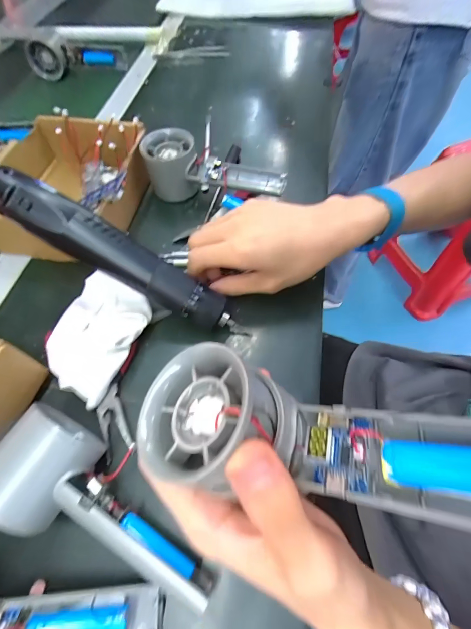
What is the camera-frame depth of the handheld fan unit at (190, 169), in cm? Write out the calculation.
Opposite edges: (150, 182), (286, 175)
Real size across the view ≈ 15.1 cm
Apparent size = √((286 - 150)² + (182 - 175)²) = 136 px
Focal length ≈ 310 px
Distance from the camera = focal length · real size / apparent size = 310 · 15.1 / 136 = 34.4 cm
